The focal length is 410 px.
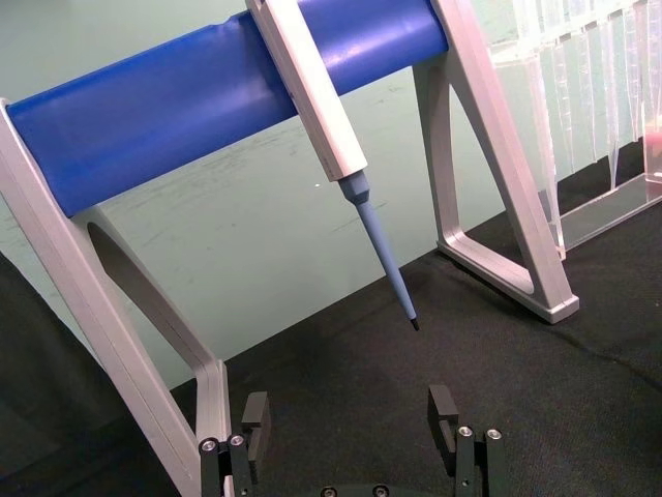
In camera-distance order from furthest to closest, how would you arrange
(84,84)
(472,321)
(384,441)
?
(472,321) → (384,441) → (84,84)

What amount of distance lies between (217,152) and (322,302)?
323mm

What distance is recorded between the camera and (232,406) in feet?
1.16

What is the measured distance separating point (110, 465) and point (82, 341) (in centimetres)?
35.1

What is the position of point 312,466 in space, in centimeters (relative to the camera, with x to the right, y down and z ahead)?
(-1.3, 14.7, 26.6)

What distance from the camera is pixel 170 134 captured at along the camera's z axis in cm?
24.2

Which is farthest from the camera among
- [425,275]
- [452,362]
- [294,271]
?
[294,271]

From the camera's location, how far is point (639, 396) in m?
0.23

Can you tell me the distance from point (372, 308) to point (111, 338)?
0.771ft

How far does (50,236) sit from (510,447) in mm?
287

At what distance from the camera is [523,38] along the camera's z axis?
302mm

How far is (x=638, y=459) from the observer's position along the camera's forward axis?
0.663ft

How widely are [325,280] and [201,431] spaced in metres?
0.44

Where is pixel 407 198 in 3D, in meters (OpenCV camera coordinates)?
(0.137, -0.081, 0.751)

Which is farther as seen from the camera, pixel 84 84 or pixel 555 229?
pixel 555 229

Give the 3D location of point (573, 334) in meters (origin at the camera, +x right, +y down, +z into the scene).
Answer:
(0.168, 0.065, 0.282)

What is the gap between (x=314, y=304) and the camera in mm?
756

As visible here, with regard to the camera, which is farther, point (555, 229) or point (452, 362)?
point (555, 229)

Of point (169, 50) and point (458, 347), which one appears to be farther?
point (458, 347)

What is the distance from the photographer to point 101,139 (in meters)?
0.24

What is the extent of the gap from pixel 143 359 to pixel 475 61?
10.92 inches

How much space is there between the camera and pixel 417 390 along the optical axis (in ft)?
0.95

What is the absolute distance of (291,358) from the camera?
0.38m
